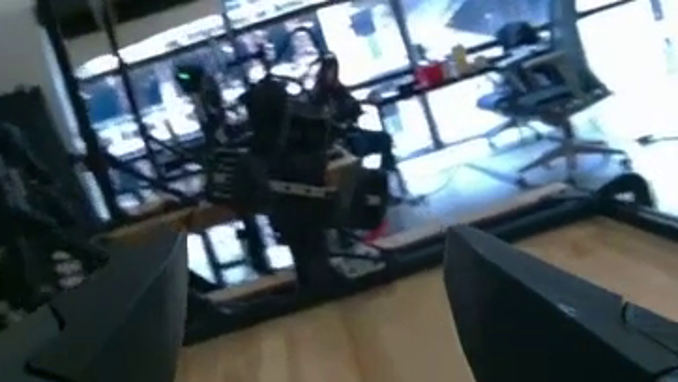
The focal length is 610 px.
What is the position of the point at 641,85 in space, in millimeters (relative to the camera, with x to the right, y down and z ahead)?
(2357, -839, 4993)

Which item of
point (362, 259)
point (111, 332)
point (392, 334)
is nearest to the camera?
point (111, 332)

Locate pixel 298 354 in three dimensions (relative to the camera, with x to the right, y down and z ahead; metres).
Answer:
(-0.045, 0.173, 0.661)

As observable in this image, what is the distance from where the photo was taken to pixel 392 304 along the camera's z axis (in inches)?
28.46

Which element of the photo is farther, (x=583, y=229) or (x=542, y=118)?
(x=542, y=118)

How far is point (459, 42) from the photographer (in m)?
5.085

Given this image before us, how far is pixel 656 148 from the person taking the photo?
4419 millimetres

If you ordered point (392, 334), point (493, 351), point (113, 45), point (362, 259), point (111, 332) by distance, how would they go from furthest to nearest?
point (113, 45) > point (362, 259) > point (392, 334) > point (493, 351) > point (111, 332)

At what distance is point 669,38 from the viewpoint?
4889mm

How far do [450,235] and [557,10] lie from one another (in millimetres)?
5126

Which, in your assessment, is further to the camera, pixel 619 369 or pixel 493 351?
pixel 493 351

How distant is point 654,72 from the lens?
4.938 m

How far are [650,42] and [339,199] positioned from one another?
5.035m

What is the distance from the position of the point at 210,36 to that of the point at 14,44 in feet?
5.015

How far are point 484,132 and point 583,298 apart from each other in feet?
17.144

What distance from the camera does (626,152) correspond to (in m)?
4.432

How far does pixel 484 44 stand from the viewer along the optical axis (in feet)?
16.656

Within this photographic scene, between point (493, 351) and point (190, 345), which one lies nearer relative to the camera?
point (493, 351)

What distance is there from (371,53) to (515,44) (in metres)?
1.174

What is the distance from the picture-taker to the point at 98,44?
467.0cm

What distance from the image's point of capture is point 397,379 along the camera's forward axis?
0.562 meters

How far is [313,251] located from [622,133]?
4.567 metres

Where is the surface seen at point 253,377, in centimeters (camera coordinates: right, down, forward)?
(-9.0, 19.2, 63.9)
